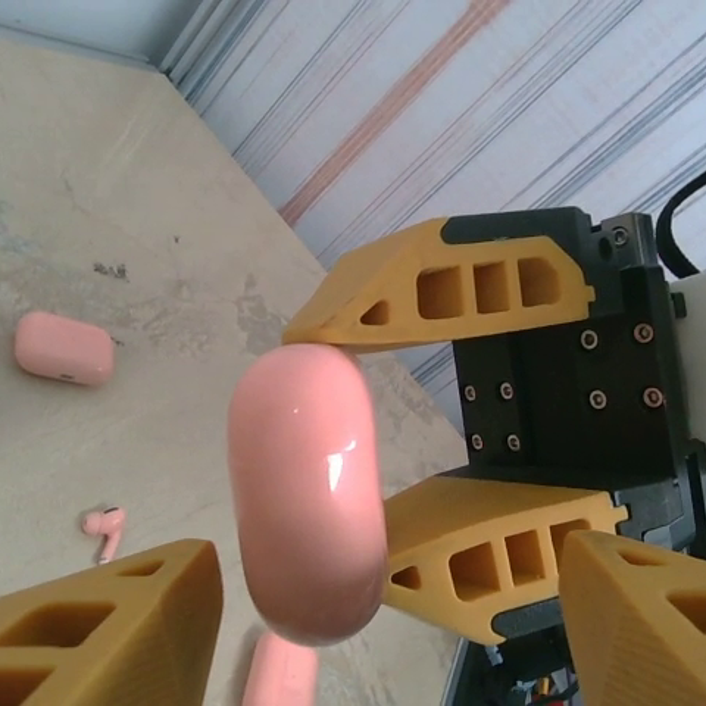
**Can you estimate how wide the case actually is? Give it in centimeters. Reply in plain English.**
It measures about 2.0 cm.

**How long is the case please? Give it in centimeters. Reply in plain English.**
4.2 cm or so.

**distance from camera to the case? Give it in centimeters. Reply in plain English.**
I'd estimate 7.4 cm.

